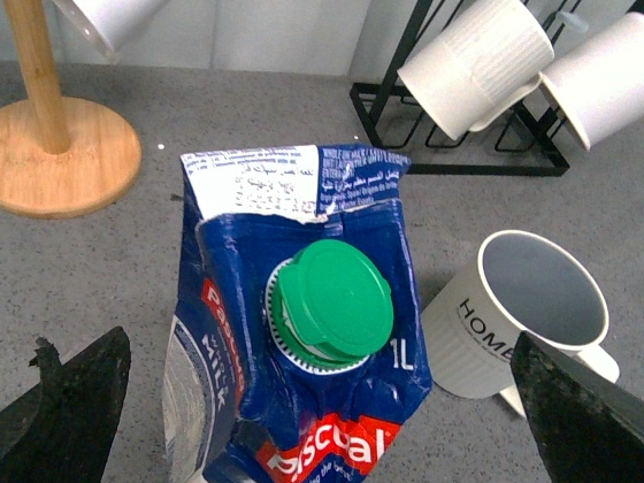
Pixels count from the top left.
1. how much further forward from the fingertips to the cup at (484, 62)
In cm, please. Number only.
30.3
2. What side-to-side motion aligns the claw with the cup at (484, 62), in cm?
right: 15.2
3. vertical gripper-frame offset to the cup at (484, 62), in cm?
up: 2.5
